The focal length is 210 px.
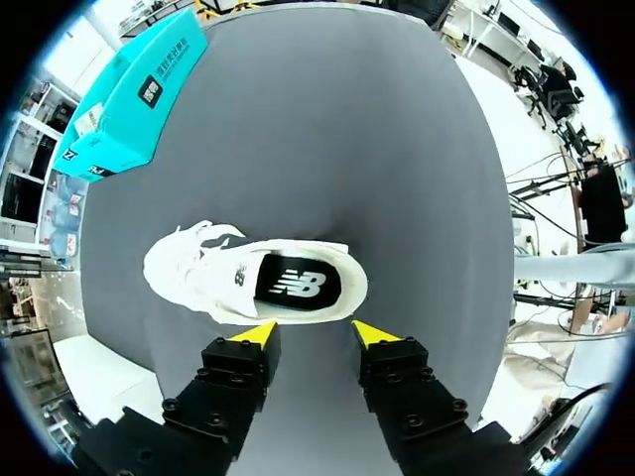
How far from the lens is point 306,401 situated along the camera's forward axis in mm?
247

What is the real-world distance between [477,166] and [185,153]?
0.512 metres

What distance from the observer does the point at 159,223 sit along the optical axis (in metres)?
0.271

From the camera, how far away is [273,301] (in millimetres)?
222

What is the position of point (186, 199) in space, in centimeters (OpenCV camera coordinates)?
(-20.0, -6.7, 27.4)

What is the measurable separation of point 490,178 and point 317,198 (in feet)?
1.063

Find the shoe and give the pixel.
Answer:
(254, 282)

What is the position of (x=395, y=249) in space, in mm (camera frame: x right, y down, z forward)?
(105, 8, 264)

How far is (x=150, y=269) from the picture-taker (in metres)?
0.209

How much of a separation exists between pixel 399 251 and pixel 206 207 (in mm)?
276

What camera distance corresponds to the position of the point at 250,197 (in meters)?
0.272

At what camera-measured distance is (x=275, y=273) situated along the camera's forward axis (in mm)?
230

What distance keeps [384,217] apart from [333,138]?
5.36 inches

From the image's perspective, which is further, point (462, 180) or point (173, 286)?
point (462, 180)

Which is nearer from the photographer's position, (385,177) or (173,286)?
(173,286)

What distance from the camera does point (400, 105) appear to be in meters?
0.285

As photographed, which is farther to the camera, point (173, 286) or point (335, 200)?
point (335, 200)

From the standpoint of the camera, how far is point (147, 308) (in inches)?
10.24
